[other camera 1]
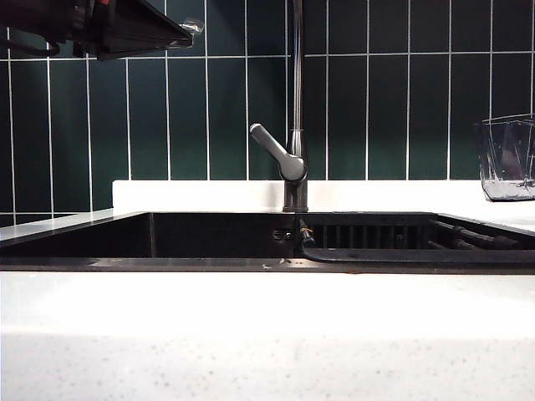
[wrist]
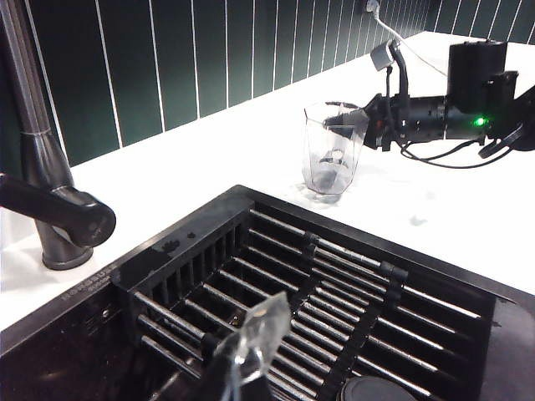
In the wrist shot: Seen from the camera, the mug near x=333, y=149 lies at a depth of 47 cm.
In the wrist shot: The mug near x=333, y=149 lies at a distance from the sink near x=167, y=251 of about 23 cm.
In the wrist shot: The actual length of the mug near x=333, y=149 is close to 12 cm.
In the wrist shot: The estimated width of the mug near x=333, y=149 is 7 cm.
